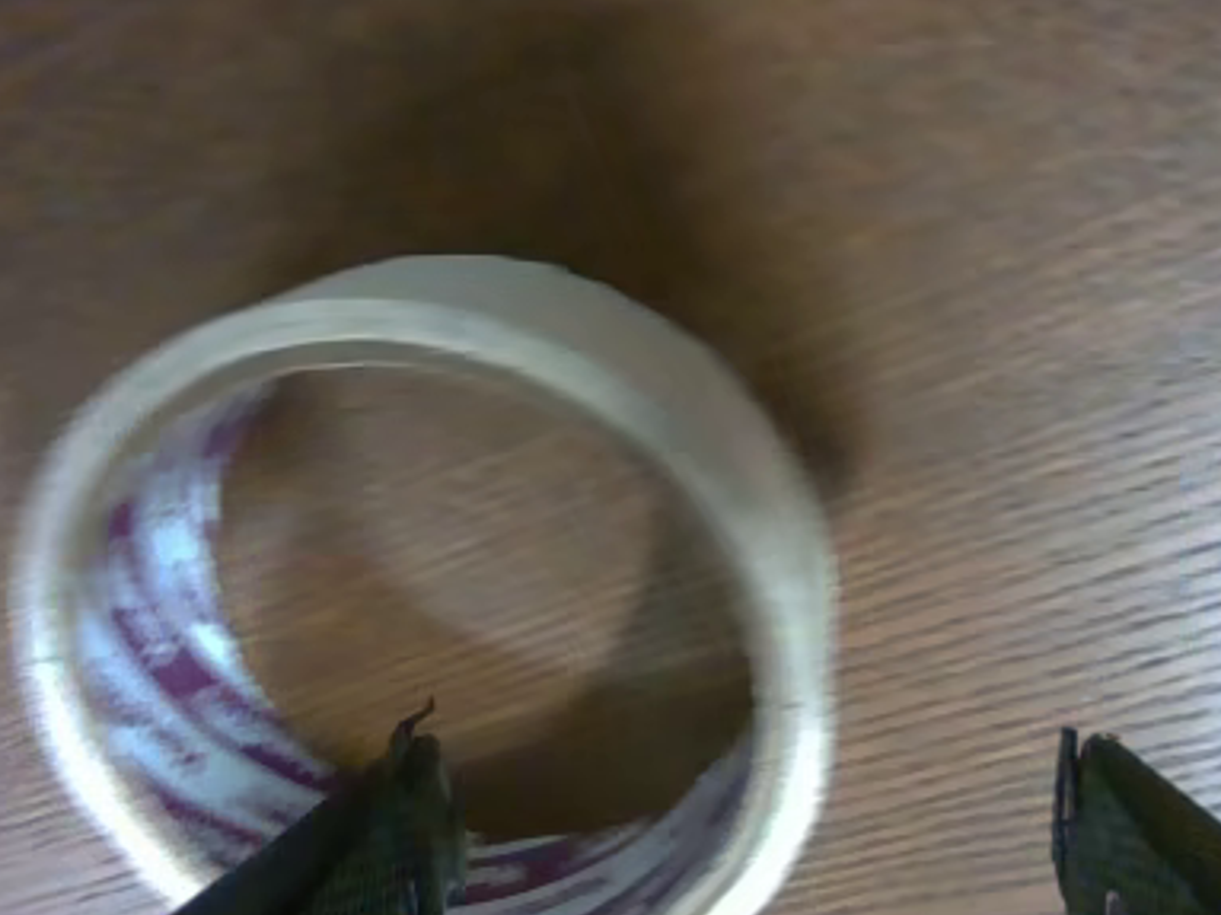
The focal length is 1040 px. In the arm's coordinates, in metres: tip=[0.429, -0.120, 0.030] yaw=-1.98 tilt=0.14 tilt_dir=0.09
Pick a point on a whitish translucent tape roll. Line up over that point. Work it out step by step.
Whitish translucent tape roll: at (597, 910)
Going straight down, the gripper lands at: (770, 698)
Offset right in the image ≈ -0.022 m
Offset up in the image ≈ -0.039 m
Image right, in the arm's axes = (cos(yaw), sin(yaw)) = (cos(-1.98), sin(-1.98)) = (-0.398, -0.917)
Image up, in the arm's axes = (-sin(yaw), cos(yaw)) = (0.917, -0.398)
Move = offset right × image right + offset up × image up = -0.022 × (-0.398, -0.917) + (-0.039) × (0.917, -0.398) = (-0.027, 0.036) m
New position = tip + move = (0.429, -0.120) + (-0.027, 0.036) = (0.402, -0.084) m
Distance to move = √((-0.027)² + 0.036²) = 0.045 m
Lined up before the move (within 0.02 m)? 0.045 ≥ 0.02, so no
